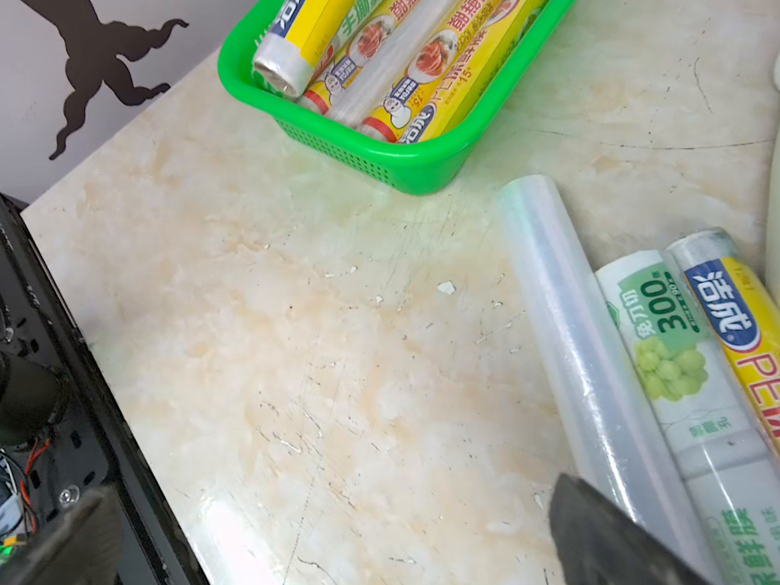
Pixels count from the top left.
[request] How much do the fingers need to go left or right to get in line with the white roll @ (608, 420)? No need to be exact.
[reply] Compared with the fingertips, the white roll @ (608, 420) sits off to the side by 6 in to the right.
[request] What forward advance puts the fingertips level with the white roll @ (608, 420)? No need to be exact.
[reply] Looking down the gripper's axis, the fingertips are behind the white roll @ (608, 420) by 5 in.
